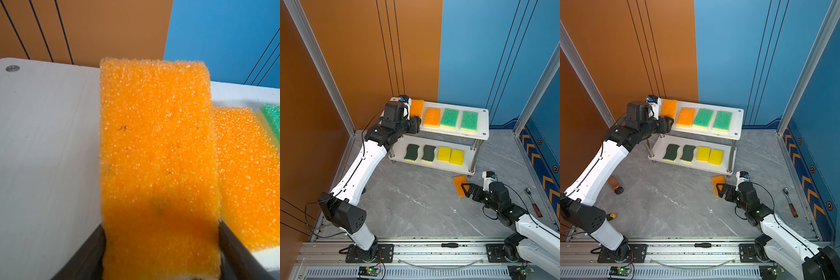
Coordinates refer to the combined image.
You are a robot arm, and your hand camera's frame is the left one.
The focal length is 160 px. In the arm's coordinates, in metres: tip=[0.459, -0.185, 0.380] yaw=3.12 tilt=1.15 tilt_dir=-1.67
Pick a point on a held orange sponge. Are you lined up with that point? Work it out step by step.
Held orange sponge: pixel (157, 145)
Going straight down, the gripper lands at: (161, 227)
Error right in the image ≈ -0.010 m
Error up in the image ≈ 0.028 m
Image right, in the arm's axes = (cos(yaw), sin(yaw)) = (cos(3.12), sin(3.12)) = (-1.000, 0.022)
Image up, in the arm's axes = (-sin(yaw), cos(yaw)) = (-0.022, -1.000)
Move = error right * image right + error up * image up = -0.010 * (-1.000, 0.022) + 0.028 * (-0.022, -1.000) = (0.009, -0.028) m
Target = tip + move = (0.459, -0.185) + (0.009, -0.028) = (0.468, -0.213) m
Distance to move = sqrt(0.009^2 + (-0.028)^2) = 0.029 m
Lined up (within 0.02 m)? 0.029 >= 0.02, so no
